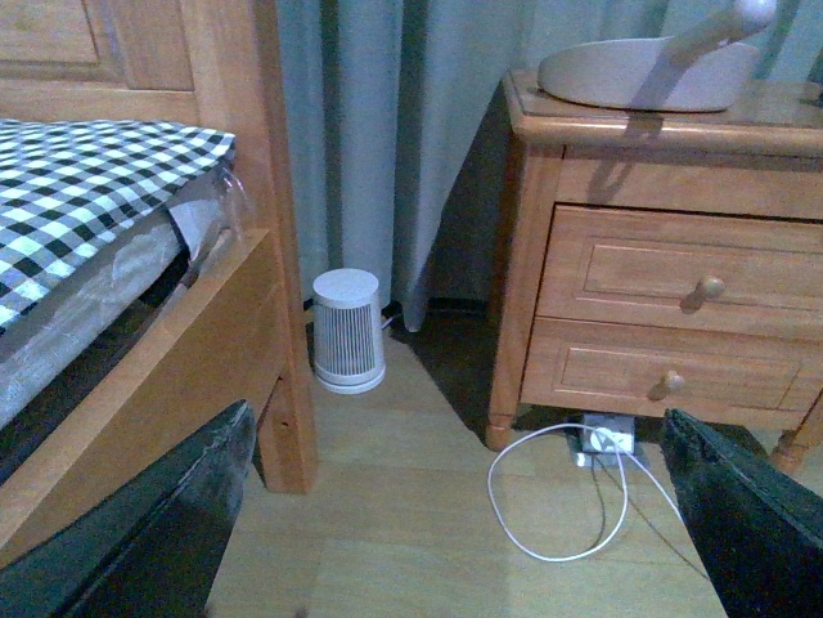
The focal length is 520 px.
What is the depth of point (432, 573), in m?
0.64
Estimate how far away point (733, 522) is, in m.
0.08
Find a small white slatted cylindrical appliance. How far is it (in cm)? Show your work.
Pixel: (349, 330)
Edges: (349, 268), (349, 393)
Apparent size = 393 − 268 = 125 px
Actual size ≈ 21.8 cm
Depth = focal length × actual size ÷ apparent size = 520 × 21.8 ÷ 125 = 90.7 cm
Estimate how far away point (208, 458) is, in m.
0.08
